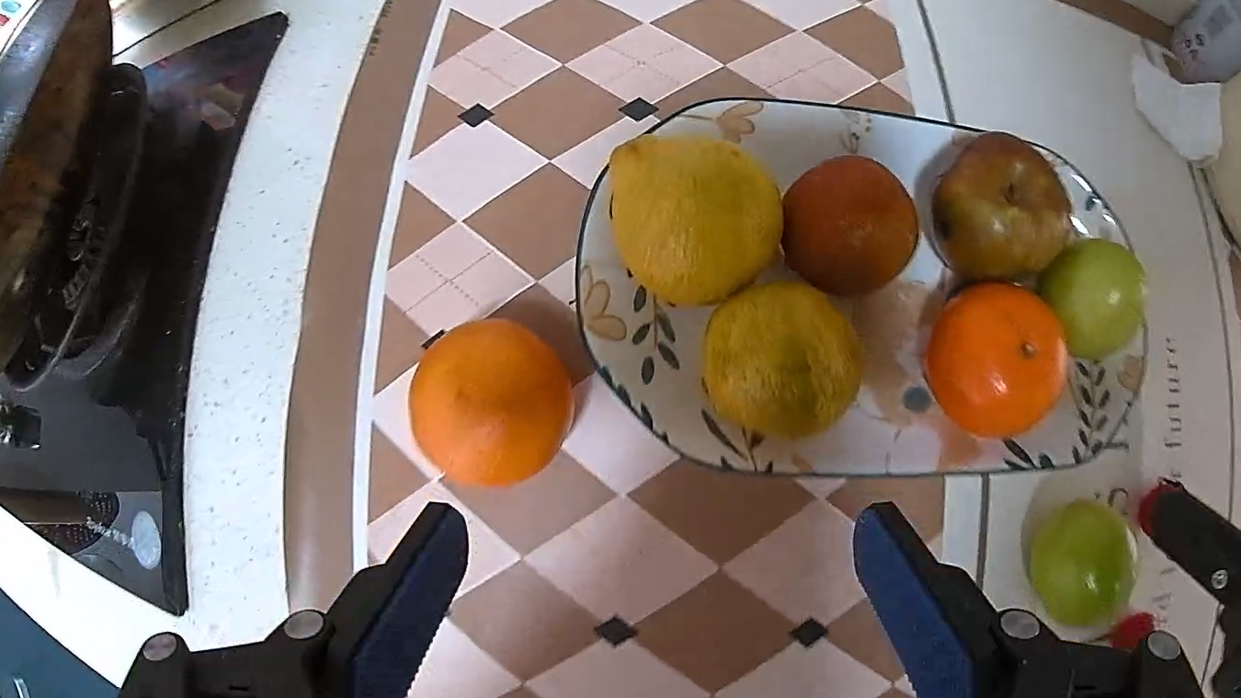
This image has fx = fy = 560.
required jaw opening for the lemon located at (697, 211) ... 5.8 cm.
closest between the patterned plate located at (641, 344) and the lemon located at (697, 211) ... The lemon.
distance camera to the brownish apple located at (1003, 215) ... 18.2 cm.
